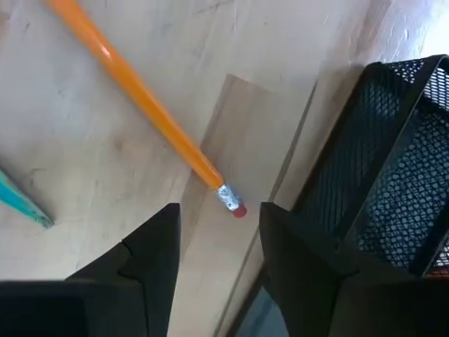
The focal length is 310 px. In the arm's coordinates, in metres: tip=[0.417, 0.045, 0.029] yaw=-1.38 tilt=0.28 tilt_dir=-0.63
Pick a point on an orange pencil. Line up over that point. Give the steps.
Orange pencil: pixel (134, 94)
Where the gripper would land: (203, 194)
Error right in the picture ≈ -0.031 m
Error up in the picture ≈ 0.046 m
Picture right, in the arm's axes = (cos(yaw), sin(yaw)) = (cos(-1.38), sin(-1.38)) = (0.190, -0.982)
Picture up, in the arm's axes = (-sin(yaw), cos(yaw)) = (0.982, 0.190)
Move = error right · picture right + error up · picture up = -0.031 · (0.190, -0.982) + 0.046 · (0.982, 0.190) = (0.039, 0.039) m
Target = tip + move = (0.417, 0.045) + (0.039, 0.039) = (0.456, 0.084) m
Distance to move = √(0.039² + 0.039²) = 0.055 m
Lined up before moving (within 0.02 m)? 0.055 ≥ 0.02, so no
